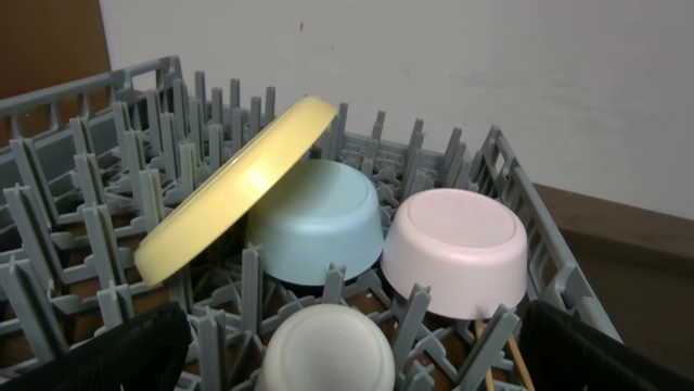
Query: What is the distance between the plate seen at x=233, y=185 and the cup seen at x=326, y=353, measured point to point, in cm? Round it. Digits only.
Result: 10
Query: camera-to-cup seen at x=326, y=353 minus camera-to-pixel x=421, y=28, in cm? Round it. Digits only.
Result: -37
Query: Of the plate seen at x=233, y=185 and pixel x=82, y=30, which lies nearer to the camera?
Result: plate seen at x=233, y=185
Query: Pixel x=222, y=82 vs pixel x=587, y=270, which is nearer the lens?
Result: pixel x=587, y=270
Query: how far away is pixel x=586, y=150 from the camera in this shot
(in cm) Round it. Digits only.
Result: 56
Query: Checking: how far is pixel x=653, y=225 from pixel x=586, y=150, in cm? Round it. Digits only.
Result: 15
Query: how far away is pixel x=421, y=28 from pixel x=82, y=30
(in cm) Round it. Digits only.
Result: 55
